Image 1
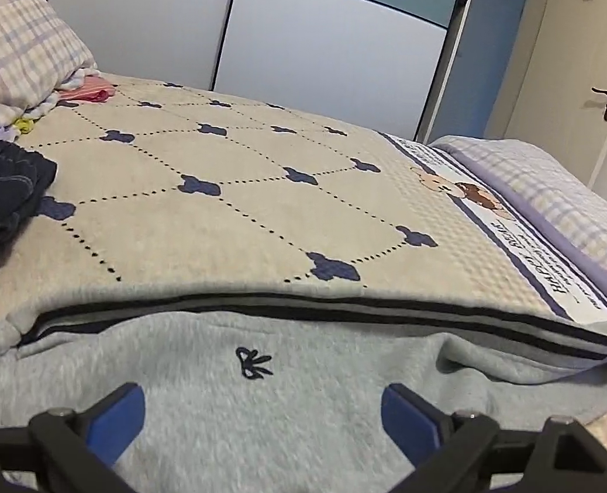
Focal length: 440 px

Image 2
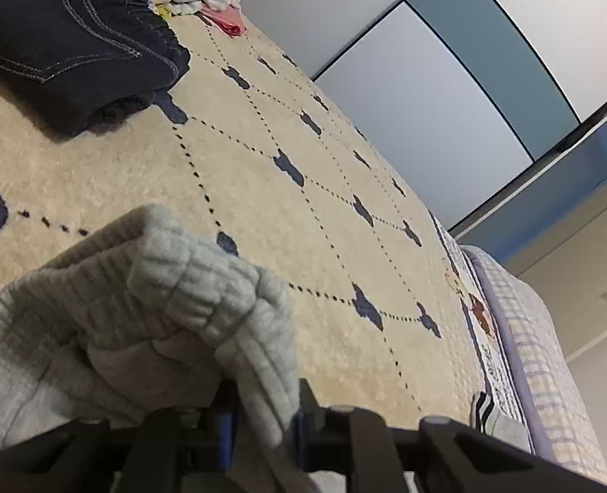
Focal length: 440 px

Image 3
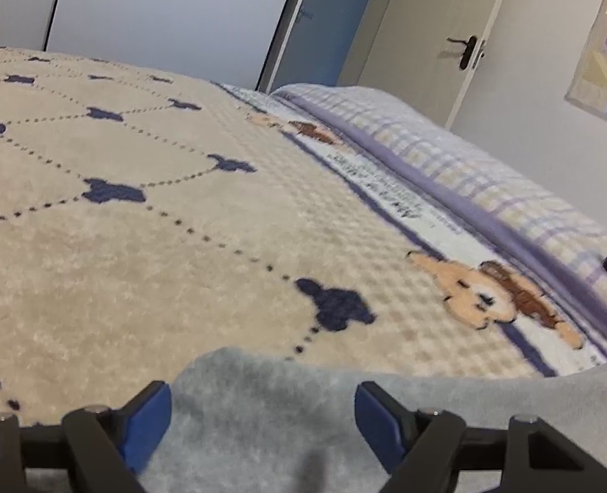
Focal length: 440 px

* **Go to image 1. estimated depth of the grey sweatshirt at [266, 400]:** 25.7 cm
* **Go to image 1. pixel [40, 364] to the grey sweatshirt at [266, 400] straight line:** 13.7 cm
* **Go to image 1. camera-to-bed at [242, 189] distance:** 59.3 cm
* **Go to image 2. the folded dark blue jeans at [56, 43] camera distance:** 24.9 cm
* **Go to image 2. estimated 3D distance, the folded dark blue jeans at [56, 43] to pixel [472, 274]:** 122.9 cm
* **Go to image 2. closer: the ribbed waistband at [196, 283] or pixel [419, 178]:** the ribbed waistband at [196, 283]
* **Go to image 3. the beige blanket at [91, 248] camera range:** 25.8 cm
